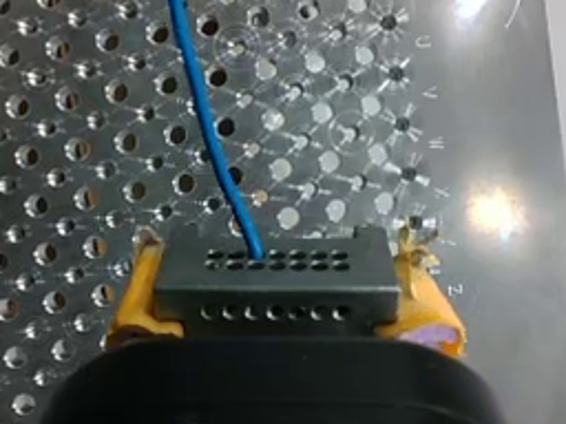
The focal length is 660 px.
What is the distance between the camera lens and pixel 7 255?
28.0cm

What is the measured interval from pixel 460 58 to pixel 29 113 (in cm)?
18.1

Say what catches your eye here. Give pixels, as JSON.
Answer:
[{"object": "blue cable", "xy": [204, 113]}, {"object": "black connector", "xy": [270, 294]}]

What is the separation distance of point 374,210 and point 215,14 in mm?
105

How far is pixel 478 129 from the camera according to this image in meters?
0.28

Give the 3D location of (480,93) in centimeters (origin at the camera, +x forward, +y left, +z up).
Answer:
(28.5, -8.4, 5.0)

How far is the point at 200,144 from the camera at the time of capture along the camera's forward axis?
0.28m

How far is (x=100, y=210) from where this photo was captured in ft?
0.92

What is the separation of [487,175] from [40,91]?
19.0 centimetres

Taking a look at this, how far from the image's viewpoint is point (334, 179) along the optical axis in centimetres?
28.6

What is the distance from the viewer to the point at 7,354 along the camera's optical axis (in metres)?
0.29

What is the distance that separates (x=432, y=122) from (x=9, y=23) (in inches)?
7.03

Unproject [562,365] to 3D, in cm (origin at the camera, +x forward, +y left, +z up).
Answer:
(28.9, -12.2, -6.7)

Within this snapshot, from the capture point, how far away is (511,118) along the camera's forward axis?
0.937 feet

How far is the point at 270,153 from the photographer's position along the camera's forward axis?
0.932ft
